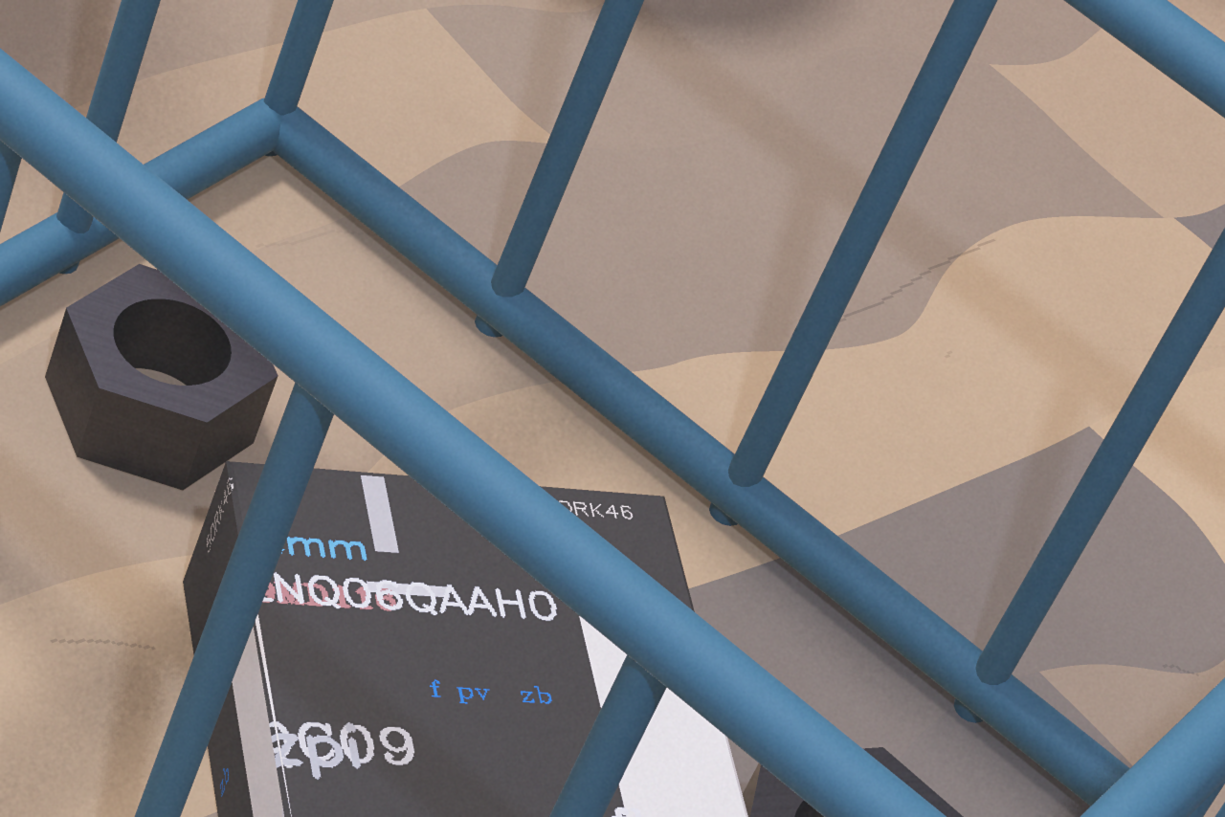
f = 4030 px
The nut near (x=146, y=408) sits 26.0 in from the camera.
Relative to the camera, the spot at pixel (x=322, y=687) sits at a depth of 24.0 in.
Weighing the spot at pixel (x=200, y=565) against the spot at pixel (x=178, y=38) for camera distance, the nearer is the spot at pixel (x=200, y=565).
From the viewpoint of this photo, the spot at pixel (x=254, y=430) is 26.9 in away.
